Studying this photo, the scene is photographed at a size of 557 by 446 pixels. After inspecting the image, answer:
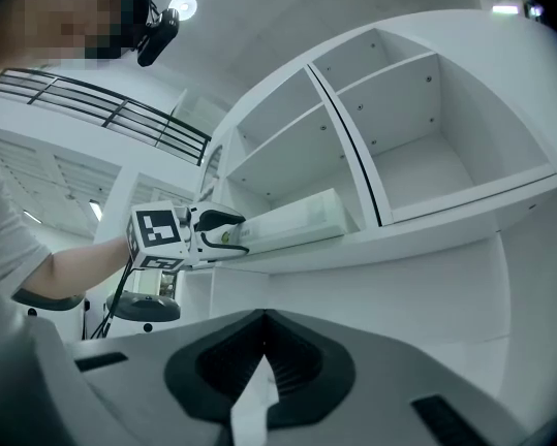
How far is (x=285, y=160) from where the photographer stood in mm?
468

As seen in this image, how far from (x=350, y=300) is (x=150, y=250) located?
1.478 ft

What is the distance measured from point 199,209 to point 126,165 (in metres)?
1.957

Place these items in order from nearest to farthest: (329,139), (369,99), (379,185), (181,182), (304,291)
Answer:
1. (379,185)
2. (369,99)
3. (329,139)
4. (304,291)
5. (181,182)

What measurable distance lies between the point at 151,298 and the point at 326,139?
119.3 centimetres

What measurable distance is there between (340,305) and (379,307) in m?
0.104

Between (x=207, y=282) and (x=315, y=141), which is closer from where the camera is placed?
(x=315, y=141)

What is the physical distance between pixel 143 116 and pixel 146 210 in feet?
10.007

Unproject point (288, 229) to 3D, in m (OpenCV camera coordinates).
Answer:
(0.016, 0.010, 0.238)

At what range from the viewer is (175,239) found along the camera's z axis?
7.07 inches

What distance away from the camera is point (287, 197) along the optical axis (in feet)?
2.048

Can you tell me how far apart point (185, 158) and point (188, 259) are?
8.429 ft

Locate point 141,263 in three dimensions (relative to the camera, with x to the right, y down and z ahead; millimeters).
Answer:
(-183, 54, 159)

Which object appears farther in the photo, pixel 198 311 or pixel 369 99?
pixel 198 311

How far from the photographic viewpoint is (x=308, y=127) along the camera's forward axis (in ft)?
1.193

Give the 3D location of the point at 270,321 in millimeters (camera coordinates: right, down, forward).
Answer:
(-5, 67, 94)

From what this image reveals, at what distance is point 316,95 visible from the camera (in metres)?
0.521

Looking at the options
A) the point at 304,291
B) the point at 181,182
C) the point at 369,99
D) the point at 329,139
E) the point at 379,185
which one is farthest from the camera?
the point at 181,182

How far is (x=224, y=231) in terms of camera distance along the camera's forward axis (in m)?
0.326

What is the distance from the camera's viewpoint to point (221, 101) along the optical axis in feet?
9.402

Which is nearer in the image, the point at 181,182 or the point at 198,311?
the point at 198,311

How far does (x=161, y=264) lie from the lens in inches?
6.98

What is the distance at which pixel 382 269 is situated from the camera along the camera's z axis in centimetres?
34.9
